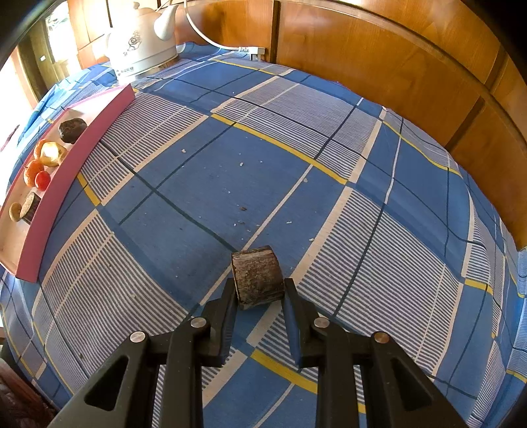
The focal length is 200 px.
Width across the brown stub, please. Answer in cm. roughly 2.6 centimetres
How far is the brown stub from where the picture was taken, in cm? roughly 10.6 centimetres
